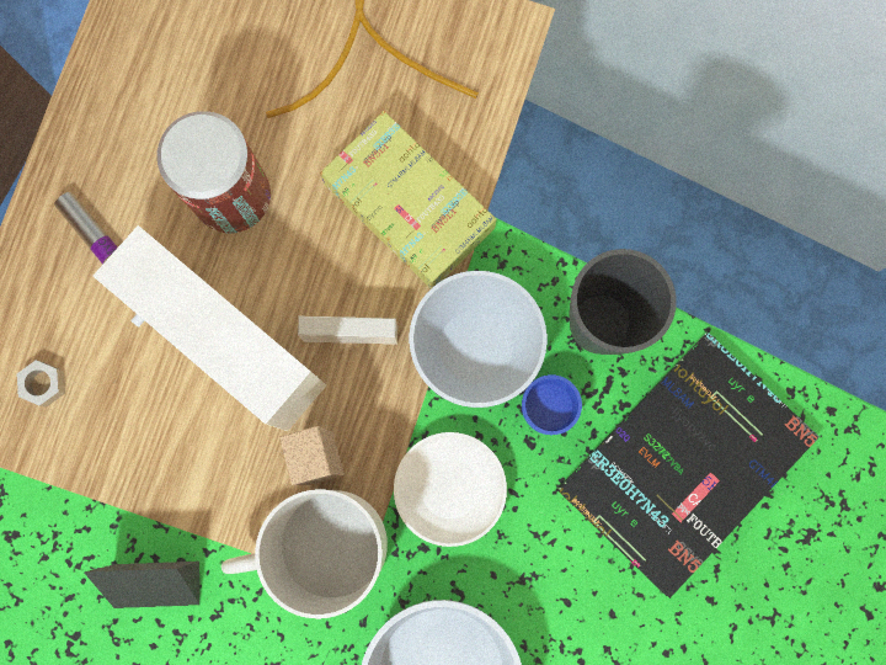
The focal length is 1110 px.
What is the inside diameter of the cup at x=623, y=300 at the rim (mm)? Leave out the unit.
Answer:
68
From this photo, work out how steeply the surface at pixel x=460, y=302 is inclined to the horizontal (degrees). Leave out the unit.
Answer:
59
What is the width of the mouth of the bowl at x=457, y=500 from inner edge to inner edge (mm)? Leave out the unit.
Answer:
84
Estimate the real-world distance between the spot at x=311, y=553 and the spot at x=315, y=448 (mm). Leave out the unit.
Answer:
133
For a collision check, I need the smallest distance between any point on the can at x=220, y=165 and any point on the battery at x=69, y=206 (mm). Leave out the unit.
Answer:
68
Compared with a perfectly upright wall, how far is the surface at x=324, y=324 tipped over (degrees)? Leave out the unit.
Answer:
89
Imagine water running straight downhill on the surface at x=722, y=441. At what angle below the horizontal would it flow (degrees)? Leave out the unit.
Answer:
0
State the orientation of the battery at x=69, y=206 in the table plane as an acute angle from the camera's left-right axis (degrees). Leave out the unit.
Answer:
50
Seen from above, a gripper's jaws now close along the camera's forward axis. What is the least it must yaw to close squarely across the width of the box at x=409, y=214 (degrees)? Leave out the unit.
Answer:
45
